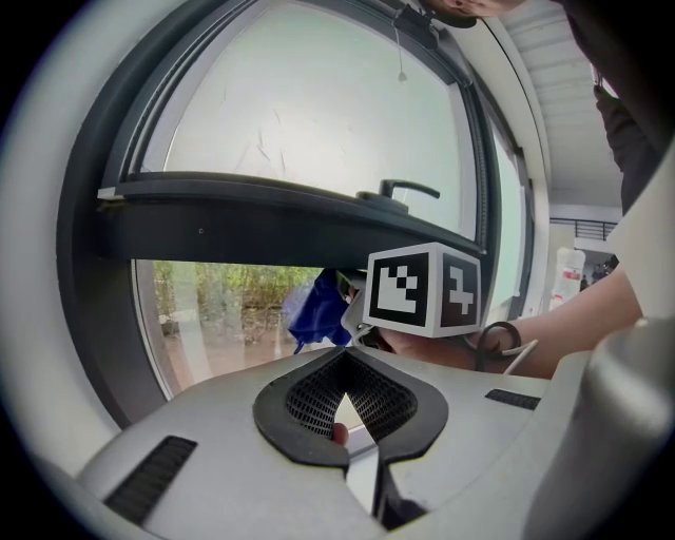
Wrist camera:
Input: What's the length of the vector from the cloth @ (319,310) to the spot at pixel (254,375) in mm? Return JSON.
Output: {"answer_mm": 194}
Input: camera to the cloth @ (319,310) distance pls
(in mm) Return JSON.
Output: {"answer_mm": 262}
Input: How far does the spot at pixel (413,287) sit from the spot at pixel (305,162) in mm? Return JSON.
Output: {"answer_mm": 253}
